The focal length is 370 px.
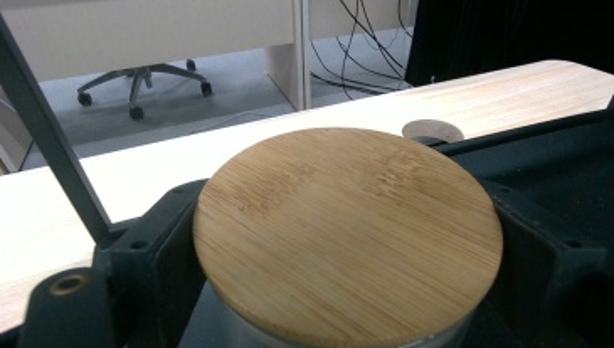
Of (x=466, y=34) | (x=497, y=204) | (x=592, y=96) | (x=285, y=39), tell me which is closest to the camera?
(x=497, y=204)

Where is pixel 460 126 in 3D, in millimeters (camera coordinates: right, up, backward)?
(131, 40, -312)

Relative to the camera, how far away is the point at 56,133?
0.161 metres

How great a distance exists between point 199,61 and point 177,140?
2.108 meters

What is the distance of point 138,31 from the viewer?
1313 millimetres

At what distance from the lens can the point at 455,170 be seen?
3.17 inches

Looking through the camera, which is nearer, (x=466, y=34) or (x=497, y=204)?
(x=497, y=204)

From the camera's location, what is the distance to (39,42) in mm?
1234

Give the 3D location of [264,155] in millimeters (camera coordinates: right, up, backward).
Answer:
(-10, 4, -85)

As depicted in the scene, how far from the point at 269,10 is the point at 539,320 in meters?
1.508

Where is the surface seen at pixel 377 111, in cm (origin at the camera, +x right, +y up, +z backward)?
(6.5, 5.7, -33.6)

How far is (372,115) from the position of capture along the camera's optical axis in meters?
0.330

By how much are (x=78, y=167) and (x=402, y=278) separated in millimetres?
174

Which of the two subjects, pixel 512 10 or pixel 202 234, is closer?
pixel 202 234

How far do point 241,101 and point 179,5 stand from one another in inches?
22.29

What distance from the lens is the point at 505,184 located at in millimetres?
227

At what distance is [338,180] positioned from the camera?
77 millimetres

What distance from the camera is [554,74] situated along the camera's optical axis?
0.394 meters

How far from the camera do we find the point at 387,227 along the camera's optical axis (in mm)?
67

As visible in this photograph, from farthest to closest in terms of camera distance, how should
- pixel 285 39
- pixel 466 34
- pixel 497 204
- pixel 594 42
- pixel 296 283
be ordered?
1. pixel 285 39
2. pixel 466 34
3. pixel 594 42
4. pixel 497 204
5. pixel 296 283

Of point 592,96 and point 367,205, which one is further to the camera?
point 592,96

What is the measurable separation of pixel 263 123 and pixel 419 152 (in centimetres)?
25.4

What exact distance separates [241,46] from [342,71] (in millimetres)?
724
